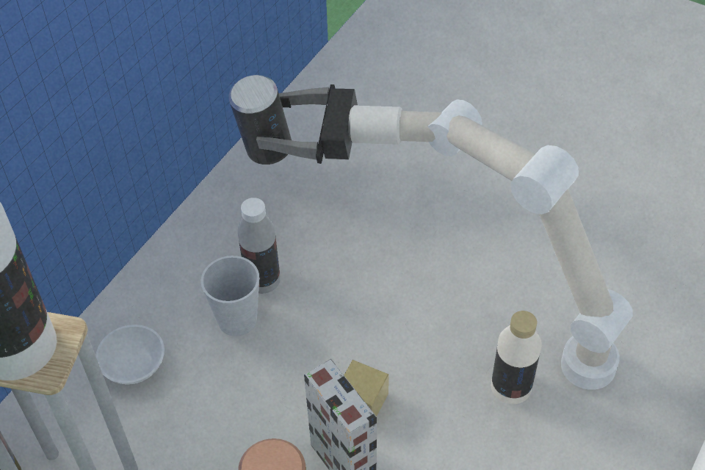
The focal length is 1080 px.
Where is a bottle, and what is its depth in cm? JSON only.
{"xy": [259, 243], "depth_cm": 136.9}
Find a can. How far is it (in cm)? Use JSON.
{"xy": [258, 116], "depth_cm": 142.7}
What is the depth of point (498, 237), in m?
1.506
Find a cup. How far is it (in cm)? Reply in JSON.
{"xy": [231, 286], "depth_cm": 141.3}
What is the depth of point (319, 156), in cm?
142.9
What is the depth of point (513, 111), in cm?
165.9
